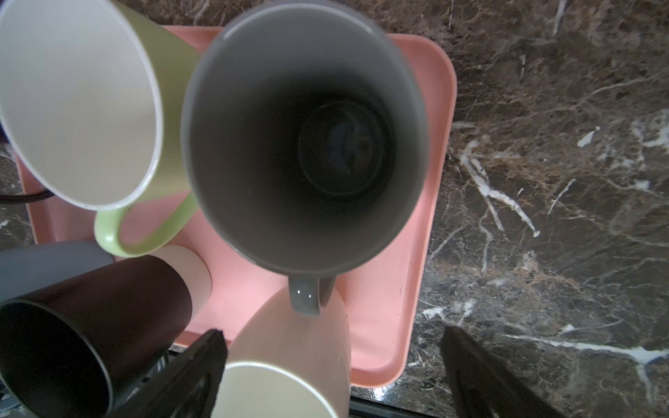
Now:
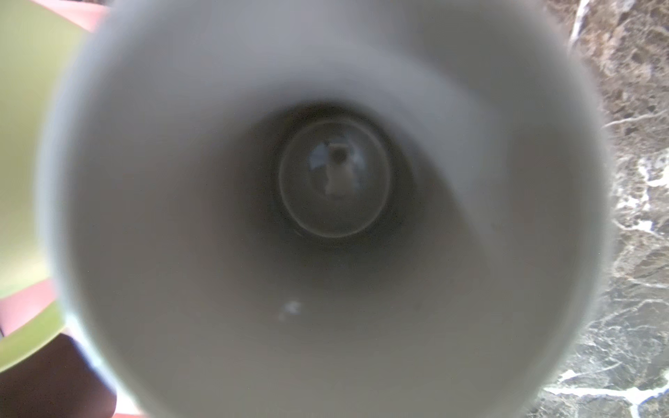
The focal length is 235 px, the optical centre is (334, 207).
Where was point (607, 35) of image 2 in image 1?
[593, 9]
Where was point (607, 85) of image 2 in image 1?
[595, 54]
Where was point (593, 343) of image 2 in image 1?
[592, 298]
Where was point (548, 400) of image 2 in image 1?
[548, 351]
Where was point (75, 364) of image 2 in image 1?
[168, 276]
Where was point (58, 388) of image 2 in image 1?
[160, 288]
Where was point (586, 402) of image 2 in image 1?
[587, 357]
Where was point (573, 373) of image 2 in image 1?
[572, 327]
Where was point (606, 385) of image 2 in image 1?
[608, 341]
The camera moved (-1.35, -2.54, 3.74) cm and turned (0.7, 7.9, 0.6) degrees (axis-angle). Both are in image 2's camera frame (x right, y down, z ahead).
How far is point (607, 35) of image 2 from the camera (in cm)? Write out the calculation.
Match in image 1: (593, 9)
Lens distortion: small, but non-square pixels can throw off triangulation
Depth ≈ 12.8 cm
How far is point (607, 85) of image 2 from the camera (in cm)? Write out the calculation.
Match in image 1: (595, 54)
Lens distortion: small, but non-square pixels can throw off triangulation
Depth ≈ 13.4 cm
